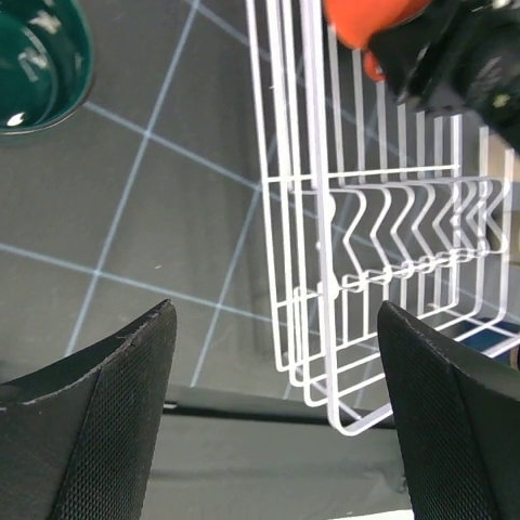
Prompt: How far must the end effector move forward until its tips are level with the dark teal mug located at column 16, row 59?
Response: The approach-axis offset between the TCP and the dark teal mug located at column 16, row 59 is 17.9 cm.

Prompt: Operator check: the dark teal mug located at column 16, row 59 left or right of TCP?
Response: The lateral correction needed for the dark teal mug located at column 16, row 59 is to the left.

